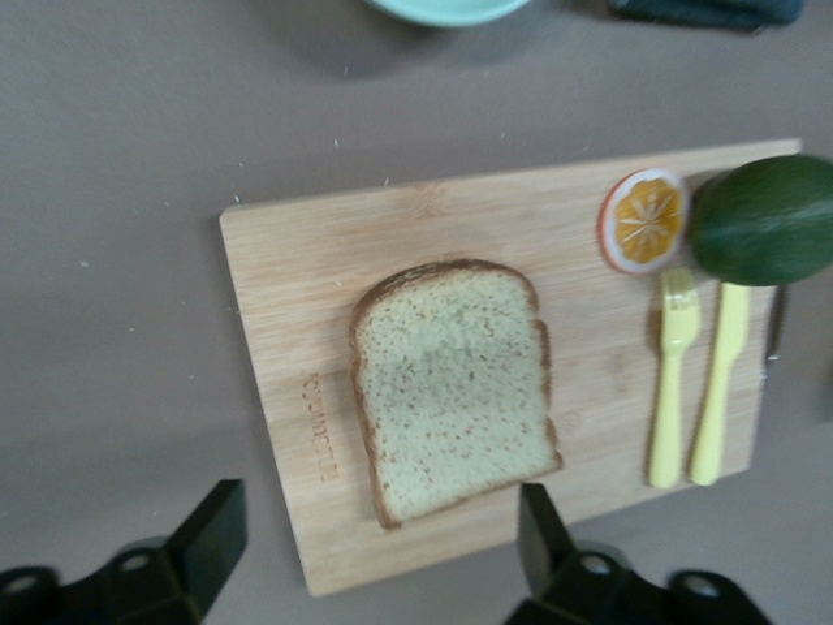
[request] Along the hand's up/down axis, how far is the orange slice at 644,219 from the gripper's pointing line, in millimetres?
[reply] 99 millimetres up.
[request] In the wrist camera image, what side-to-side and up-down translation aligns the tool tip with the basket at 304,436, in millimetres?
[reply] I'd need a view that shows the basket, and this one doesn't.
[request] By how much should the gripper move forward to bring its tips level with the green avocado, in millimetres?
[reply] 88 millimetres.
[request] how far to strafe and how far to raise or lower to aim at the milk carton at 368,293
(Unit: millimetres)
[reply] I don't see any milk carton in this image.
